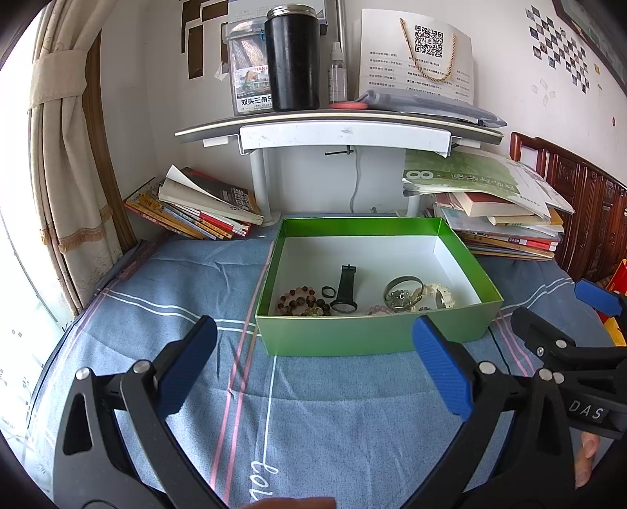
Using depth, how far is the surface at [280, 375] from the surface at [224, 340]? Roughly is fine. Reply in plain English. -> I'd say 0.09 meters.
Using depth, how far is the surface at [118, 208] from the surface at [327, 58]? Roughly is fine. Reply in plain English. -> I'd say 0.51 meters.
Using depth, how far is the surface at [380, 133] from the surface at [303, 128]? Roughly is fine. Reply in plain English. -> I'd say 0.08 meters.
